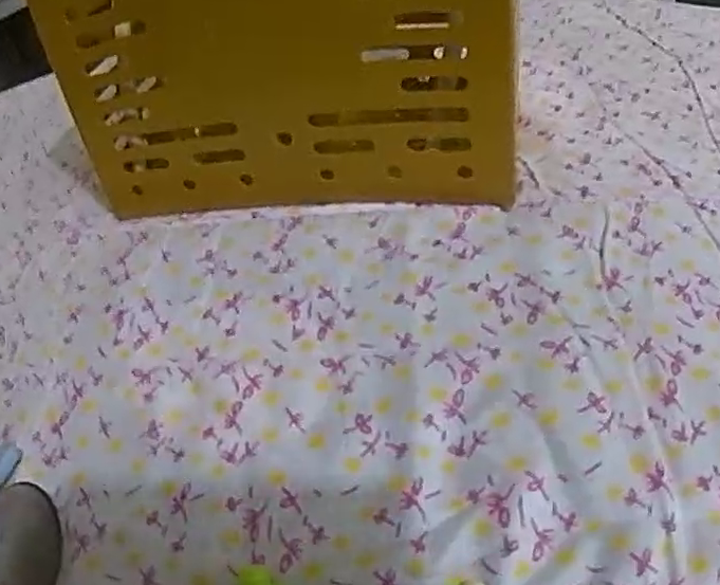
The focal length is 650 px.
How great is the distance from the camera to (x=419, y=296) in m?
0.18

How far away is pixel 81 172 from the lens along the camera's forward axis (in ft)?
0.90

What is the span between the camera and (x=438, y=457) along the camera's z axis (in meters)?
0.14

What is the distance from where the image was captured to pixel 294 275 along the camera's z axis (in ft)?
0.64

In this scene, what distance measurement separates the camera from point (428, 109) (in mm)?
190

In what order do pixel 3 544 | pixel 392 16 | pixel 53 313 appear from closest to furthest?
pixel 3 544 < pixel 392 16 < pixel 53 313

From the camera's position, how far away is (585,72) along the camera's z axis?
26.8 centimetres

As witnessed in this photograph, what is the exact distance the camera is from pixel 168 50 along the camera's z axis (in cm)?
18.9

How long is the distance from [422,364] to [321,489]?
4.1 cm

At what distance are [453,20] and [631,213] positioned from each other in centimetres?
8.1

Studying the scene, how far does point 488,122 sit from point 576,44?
0.14m

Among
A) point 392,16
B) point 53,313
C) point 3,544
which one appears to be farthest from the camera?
point 53,313

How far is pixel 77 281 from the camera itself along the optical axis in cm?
21.3

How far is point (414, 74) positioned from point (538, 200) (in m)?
0.06

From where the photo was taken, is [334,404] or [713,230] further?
[713,230]

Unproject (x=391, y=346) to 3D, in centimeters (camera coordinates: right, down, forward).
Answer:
(0.8, 1.4, 16.7)

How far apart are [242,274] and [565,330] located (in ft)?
0.32

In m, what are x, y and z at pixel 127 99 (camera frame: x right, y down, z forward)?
(-0.078, -0.068, 0.204)

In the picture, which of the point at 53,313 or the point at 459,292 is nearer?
the point at 459,292

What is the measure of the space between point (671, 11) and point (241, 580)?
361mm

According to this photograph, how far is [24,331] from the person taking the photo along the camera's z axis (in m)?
0.20

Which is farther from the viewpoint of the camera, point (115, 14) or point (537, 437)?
point (115, 14)

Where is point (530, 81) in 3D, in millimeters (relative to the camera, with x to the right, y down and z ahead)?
(69, -93, 265)
